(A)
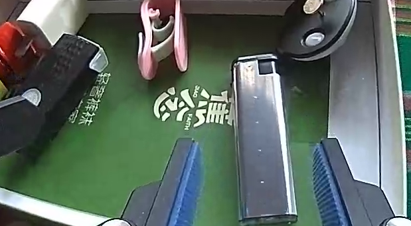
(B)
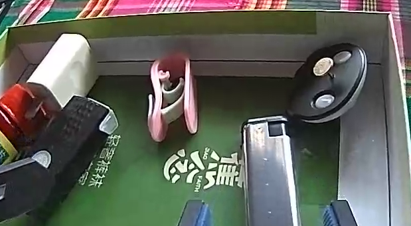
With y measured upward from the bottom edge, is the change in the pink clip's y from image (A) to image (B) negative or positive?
negative

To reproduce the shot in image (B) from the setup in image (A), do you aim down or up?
up

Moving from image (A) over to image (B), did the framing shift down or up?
up

